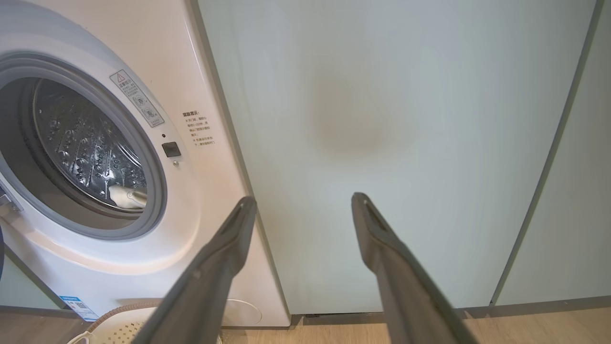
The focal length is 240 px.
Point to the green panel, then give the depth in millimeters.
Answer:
(303, 200), 349 millimeters

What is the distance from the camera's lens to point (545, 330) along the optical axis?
1.516ft

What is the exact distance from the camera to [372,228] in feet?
0.280

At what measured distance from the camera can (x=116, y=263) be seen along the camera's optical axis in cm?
47.9

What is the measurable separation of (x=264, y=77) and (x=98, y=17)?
19.4 cm

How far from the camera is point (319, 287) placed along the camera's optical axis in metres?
0.446

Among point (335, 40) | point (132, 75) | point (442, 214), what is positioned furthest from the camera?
point (442, 214)

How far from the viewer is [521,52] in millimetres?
239

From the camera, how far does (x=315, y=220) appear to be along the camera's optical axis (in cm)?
36.6

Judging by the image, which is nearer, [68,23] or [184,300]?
[184,300]

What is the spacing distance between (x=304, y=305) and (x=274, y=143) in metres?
0.361

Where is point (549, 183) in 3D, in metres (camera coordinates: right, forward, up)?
(0.347, 0.312, -0.017)

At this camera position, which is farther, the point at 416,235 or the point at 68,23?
the point at 416,235

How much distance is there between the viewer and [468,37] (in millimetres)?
236

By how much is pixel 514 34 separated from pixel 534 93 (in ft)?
0.250

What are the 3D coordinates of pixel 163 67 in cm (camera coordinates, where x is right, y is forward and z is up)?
(-16.1, 26.6, 12.1)

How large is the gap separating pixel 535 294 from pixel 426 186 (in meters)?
0.368

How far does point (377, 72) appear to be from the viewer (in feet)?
0.848
